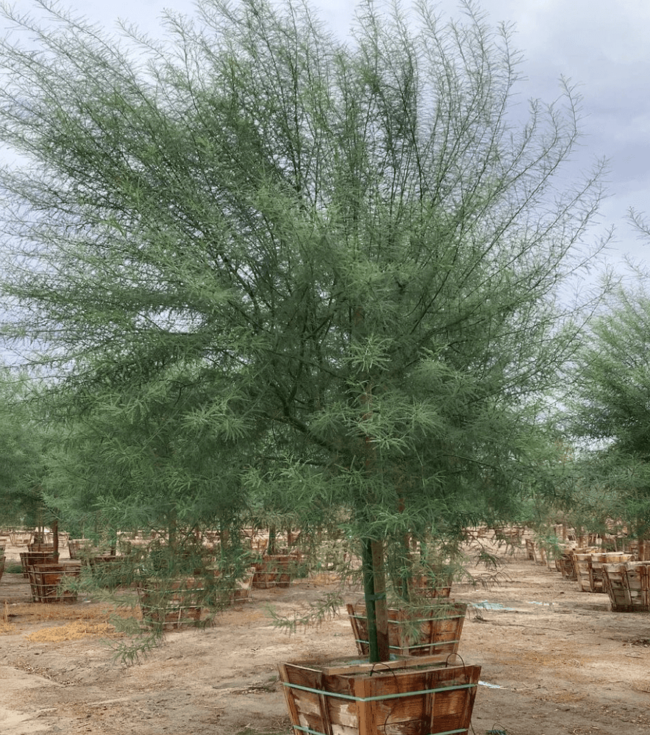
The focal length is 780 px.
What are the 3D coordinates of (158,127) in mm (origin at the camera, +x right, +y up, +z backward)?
(-1306, 1883, -6137)

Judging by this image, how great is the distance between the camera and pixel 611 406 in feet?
40.9

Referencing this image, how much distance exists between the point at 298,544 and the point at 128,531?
138 centimetres

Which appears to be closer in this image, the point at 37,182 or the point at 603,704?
the point at 37,182

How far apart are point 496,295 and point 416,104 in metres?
1.79

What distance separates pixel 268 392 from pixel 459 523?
1844 mm

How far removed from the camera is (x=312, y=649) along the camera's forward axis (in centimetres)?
1381

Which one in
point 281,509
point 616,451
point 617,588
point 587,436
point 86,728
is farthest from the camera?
point 617,588

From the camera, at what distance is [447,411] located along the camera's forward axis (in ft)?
19.0

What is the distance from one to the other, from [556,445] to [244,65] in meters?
3.96

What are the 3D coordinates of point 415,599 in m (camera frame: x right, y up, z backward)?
(0.75, -1.92, -6.48)

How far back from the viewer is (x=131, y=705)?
9.95 meters

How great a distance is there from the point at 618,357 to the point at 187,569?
8945 mm

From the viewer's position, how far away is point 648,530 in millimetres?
12914

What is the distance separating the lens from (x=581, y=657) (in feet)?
43.2

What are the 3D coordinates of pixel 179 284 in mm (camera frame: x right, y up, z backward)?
(-1068, 614, -5754)

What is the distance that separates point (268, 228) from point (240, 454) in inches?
68.8

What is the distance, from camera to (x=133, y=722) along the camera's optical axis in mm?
9070

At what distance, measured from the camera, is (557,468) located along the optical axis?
6031mm

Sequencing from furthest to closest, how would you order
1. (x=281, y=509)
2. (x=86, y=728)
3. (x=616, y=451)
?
(x=616, y=451)
(x=86, y=728)
(x=281, y=509)

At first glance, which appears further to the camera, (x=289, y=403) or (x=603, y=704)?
(x=603, y=704)

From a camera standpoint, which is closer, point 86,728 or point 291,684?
point 291,684

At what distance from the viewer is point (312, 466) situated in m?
6.20
